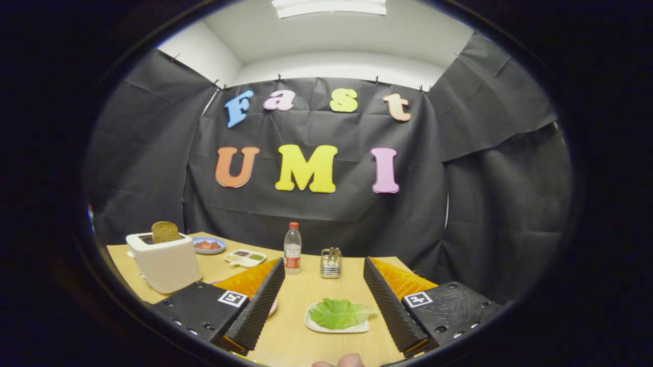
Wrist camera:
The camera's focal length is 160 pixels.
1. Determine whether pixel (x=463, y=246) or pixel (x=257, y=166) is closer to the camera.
pixel (x=463, y=246)
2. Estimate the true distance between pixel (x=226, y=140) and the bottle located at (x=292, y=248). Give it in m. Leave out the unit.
1.008
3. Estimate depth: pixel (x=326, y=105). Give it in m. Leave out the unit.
1.022
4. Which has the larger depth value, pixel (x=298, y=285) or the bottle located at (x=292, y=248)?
bottle located at (x=292, y=248)
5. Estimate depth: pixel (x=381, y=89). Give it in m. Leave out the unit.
1.024
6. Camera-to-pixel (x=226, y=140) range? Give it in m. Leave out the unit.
0.987
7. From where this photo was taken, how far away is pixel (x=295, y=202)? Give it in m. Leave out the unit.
0.948
